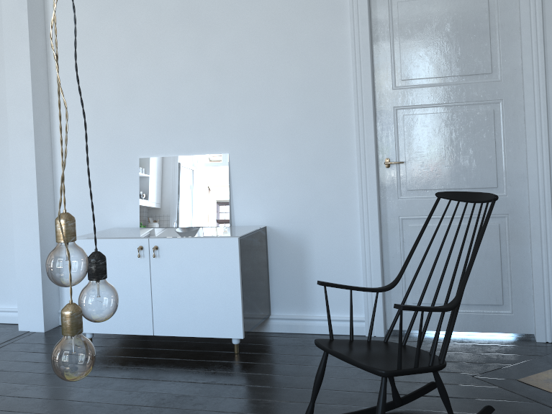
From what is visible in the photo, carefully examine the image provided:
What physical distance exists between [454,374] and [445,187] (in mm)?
1181

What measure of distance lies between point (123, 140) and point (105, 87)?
1.38 ft

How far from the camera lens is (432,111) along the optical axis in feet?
13.2

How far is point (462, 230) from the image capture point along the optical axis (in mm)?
4053

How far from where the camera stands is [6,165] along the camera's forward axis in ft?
16.3

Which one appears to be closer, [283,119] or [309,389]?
[309,389]

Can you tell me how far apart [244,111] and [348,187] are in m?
0.89

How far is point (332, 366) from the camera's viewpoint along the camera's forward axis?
369 centimetres

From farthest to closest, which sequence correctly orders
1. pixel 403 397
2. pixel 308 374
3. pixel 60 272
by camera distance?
1. pixel 308 374
2. pixel 403 397
3. pixel 60 272

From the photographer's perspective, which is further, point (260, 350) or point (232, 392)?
point (260, 350)

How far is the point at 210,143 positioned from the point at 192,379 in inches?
63.9

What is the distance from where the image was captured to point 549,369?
11.3 feet

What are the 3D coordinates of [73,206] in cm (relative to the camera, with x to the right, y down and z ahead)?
(-153, -1, 482)

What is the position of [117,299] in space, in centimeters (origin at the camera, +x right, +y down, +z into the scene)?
(-30, 18, 123)

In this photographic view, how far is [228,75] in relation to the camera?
4358 mm

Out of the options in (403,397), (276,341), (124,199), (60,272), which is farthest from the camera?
(124,199)

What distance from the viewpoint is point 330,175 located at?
421 cm

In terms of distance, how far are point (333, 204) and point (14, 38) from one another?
264 centimetres

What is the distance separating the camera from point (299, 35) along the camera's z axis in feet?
13.7

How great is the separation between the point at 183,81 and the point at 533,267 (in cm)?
263

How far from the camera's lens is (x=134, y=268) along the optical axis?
4076mm

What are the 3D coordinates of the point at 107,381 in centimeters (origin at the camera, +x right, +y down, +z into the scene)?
(-94, 97, 365)

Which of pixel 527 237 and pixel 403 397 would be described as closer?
pixel 403 397
